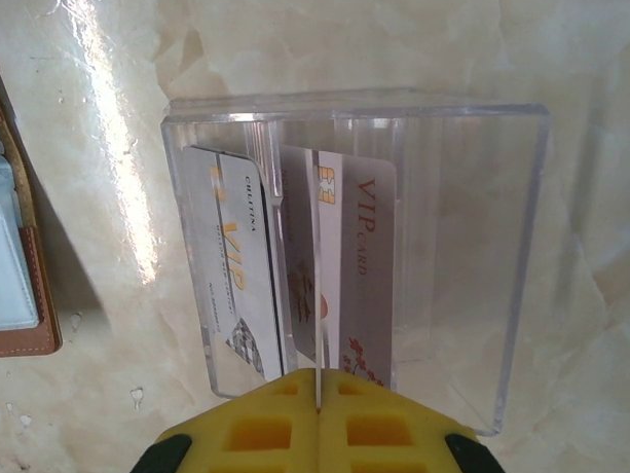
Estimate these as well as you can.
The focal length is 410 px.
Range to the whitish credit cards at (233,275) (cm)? 15 cm
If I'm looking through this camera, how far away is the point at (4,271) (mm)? 173 mm
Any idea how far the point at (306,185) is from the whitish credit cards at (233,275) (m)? 0.05 m
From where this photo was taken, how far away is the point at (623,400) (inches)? 8 in
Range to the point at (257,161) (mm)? 119 mm
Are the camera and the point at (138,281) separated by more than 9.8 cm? Yes
